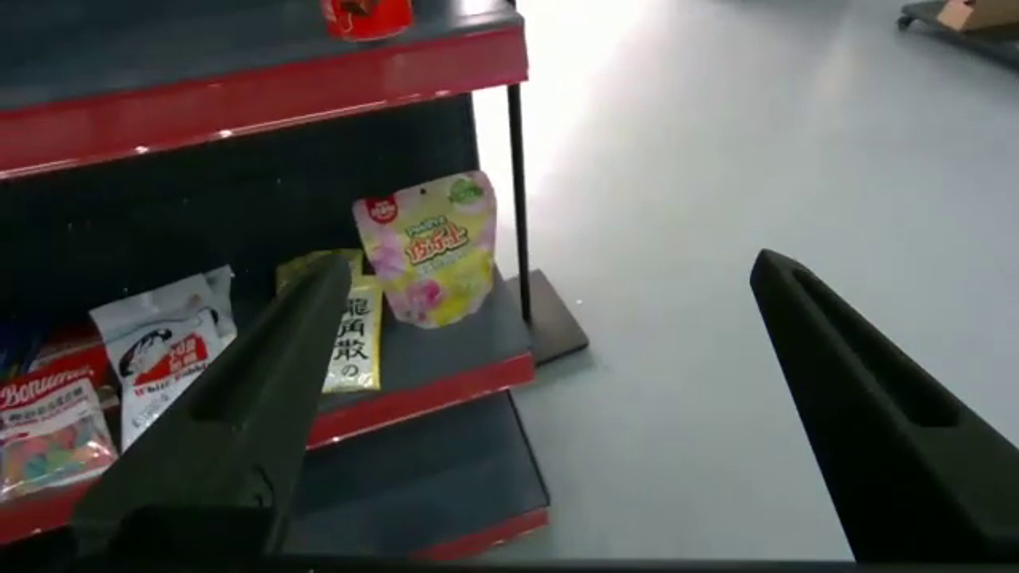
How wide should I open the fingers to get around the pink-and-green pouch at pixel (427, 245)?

Around 160 mm

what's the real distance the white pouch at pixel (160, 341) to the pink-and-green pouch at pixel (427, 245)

Around 373 mm

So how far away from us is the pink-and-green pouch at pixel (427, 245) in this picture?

Around 659 mm

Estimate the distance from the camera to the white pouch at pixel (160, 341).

Around 679 mm

